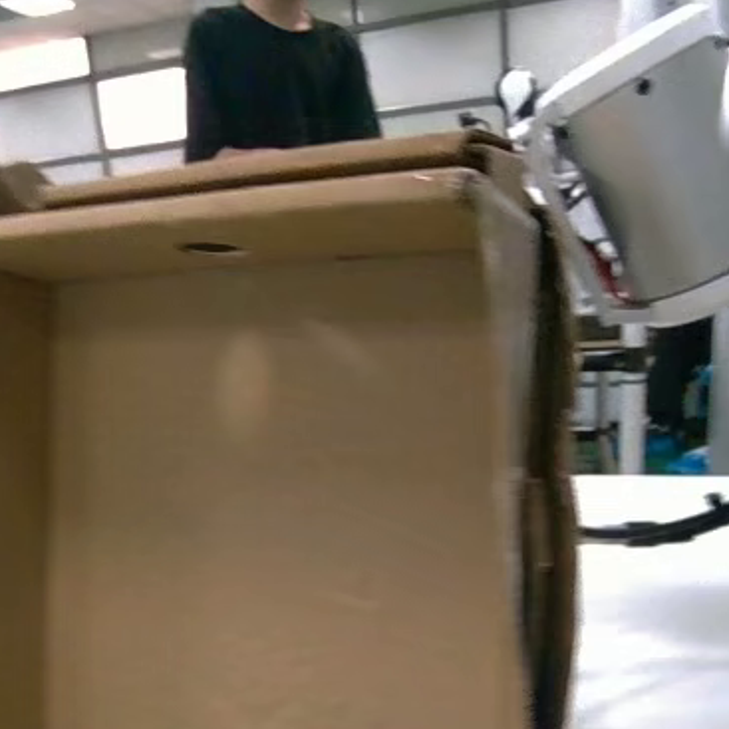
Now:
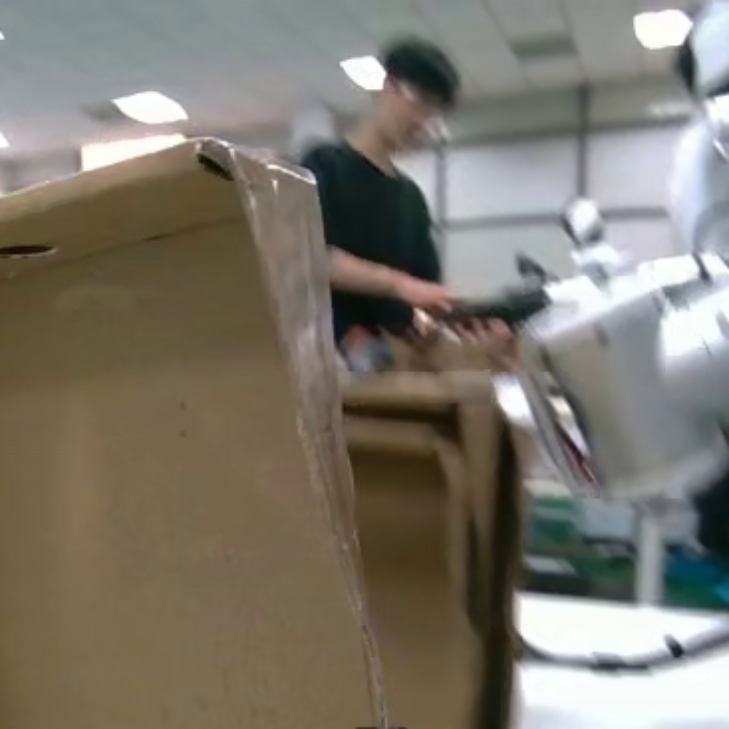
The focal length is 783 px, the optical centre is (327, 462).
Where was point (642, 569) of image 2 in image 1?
[623, 440]
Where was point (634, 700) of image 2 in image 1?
[657, 575]
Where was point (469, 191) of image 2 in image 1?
[392, 78]
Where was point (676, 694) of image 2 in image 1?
[702, 564]
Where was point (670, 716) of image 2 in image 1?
[703, 589]
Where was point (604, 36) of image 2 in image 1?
out of view
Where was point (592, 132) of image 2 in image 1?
[515, 6]
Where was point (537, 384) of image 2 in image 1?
[543, 179]
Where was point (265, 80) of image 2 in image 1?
out of view
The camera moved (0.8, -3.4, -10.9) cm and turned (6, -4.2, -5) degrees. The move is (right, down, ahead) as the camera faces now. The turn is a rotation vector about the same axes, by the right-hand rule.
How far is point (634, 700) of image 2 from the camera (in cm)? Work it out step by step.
Match in image 1: (657, 575)
Lens distortion: small
With the camera's turn undone = (657, 575) rotated by (-6, 4.2, 5) degrees = (720, 699)
Parallax in x = 720 − 634 = 86 px
Pixels from centre = 720 − 327 = 393 px
Depth = (focal length × move right − pixels from centre × move ahead) ÷ parallax = (783 × 0.8 − 393 × (-10.9)) ÷ 86 = (626.4 − (-4283.7)) ÷ 86 = 4910.1 ÷ 86 = 57.1 cm
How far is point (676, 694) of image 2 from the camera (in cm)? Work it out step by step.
Match in image 1: (702, 564)
Lens distortion: small
With the camera's turn undone = (702, 564) rotated by (-6, 4.2, 5) degrees = (770, 692)
Parallax in x = 770 − 676 = 94 px
Pixels from centre = 770 − 327 = 443 px
Depth = (focal length × move right − pixels from centre × move ahead) ÷ parallax = (783 × 0.8 − 443 × (-10.9)) ÷ 94 = (626.4 − (-4828.7)) ÷ 94 = 5455.1 ÷ 94 = 58.0 cm
